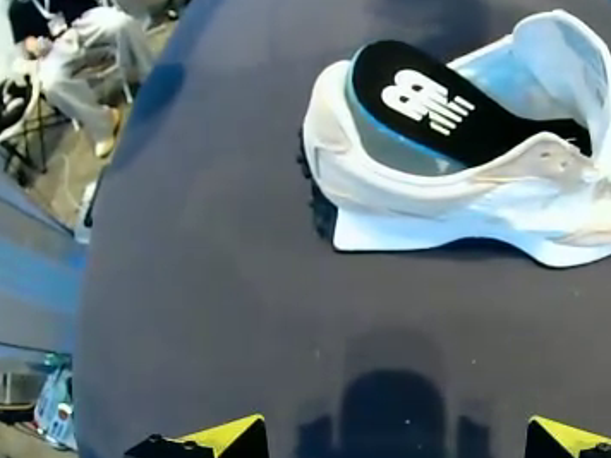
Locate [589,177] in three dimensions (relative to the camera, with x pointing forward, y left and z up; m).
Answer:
(0.144, -0.142, 0.034)

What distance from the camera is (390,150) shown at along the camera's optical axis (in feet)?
0.574

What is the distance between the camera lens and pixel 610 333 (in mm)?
182

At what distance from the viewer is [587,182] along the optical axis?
0.148m

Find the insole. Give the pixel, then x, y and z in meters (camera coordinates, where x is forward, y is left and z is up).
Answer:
(424, 102), at (0.176, -0.059, 0.069)

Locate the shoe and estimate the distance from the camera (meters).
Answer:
(546,180), 0.153 meters

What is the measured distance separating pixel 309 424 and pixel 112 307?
0.206 metres

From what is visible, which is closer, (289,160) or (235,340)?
(235,340)

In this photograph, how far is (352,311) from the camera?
23.8cm

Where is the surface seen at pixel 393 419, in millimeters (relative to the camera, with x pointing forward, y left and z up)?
(204, -53, -122)

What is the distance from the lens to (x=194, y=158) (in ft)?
1.076

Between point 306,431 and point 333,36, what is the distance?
14.59 inches

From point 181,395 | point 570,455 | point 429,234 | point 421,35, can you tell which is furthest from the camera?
point 421,35

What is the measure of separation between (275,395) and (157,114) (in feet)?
1.051

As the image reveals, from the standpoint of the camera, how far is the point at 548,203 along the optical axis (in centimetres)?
16.6

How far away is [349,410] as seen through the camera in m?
0.213

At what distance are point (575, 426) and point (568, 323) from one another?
0.076m

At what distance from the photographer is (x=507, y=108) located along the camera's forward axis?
0.202 metres

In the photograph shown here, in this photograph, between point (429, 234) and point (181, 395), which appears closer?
point (429, 234)
